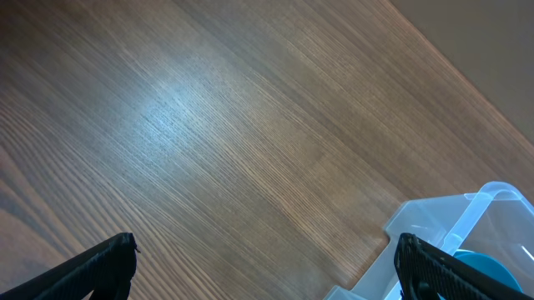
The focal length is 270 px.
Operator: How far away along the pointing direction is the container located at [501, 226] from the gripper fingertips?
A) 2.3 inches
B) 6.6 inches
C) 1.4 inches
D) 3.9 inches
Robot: B
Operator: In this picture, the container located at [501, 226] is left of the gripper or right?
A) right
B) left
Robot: A
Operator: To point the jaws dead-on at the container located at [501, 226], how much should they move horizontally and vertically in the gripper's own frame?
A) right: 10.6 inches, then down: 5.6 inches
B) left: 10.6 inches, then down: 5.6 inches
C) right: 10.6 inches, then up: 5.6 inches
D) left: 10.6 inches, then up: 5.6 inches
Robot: A
